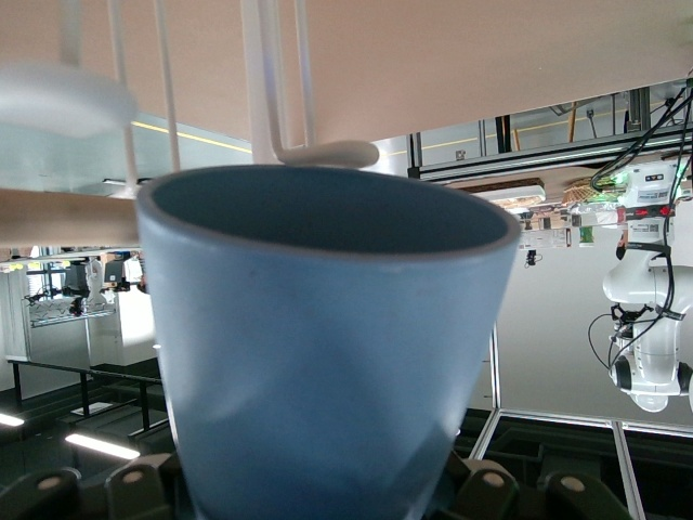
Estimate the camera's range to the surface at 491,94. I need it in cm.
Estimated at 55 cm.
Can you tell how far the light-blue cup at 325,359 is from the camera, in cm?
It's 7 cm away.
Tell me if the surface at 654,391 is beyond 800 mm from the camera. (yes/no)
Yes
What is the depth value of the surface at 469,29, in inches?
It's 14 in away.
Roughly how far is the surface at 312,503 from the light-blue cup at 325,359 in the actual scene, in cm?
3 cm or so.
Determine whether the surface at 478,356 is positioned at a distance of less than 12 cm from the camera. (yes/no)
Yes
